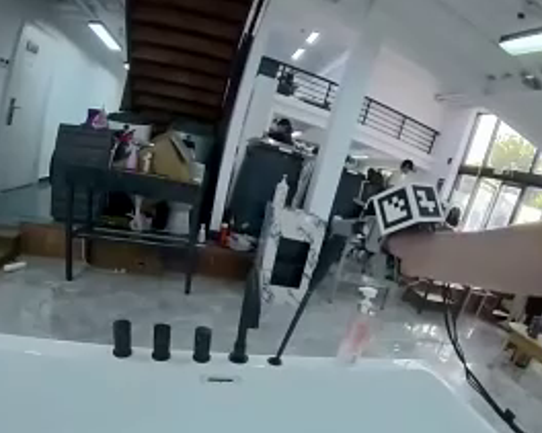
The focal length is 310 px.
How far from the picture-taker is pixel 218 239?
3099mm

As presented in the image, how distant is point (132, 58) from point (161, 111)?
869 millimetres

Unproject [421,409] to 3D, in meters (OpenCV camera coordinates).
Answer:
(0.418, 0.534, 0.685)

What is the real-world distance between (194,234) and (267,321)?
872mm

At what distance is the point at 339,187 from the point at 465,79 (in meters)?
2.00

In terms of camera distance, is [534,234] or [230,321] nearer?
[534,234]

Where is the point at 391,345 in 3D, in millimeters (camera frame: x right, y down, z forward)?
(980, 1044, 2265)

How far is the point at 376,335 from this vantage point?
241.3cm

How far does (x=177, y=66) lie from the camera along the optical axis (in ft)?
13.42

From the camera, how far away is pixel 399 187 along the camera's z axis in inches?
17.67

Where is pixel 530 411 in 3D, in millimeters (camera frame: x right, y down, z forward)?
(1967, 1389, 1496)

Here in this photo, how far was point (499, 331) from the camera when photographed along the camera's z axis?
10.456 feet

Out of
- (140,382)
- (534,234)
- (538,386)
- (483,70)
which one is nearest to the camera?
(534,234)

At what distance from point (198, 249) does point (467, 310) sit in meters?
3.63

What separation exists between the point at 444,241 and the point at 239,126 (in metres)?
3.00

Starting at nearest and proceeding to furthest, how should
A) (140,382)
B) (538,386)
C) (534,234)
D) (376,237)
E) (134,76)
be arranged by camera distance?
(534,234) → (376,237) → (140,382) → (538,386) → (134,76)

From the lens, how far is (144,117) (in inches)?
143.03

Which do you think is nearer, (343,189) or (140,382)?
(140,382)

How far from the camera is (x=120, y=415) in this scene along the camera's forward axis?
557mm

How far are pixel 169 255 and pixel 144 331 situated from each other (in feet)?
3.90

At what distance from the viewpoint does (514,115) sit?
339.2 cm

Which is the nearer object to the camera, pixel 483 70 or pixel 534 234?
pixel 534 234

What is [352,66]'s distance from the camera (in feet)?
9.69
